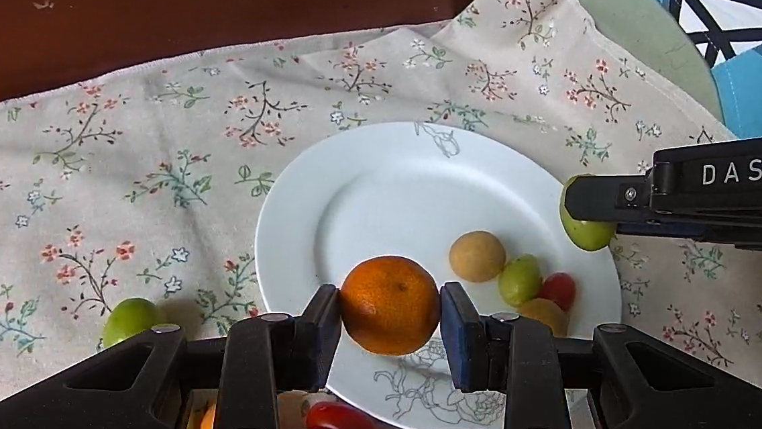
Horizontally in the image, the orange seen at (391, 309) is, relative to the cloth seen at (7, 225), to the right.
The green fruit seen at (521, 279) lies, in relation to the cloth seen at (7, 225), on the right side of it in the image.
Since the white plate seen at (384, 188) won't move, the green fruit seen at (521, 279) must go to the left in the image to meet it.
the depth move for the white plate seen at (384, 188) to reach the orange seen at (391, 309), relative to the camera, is closer
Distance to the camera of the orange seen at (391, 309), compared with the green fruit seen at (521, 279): closer.
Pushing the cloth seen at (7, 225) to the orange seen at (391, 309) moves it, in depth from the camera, closer
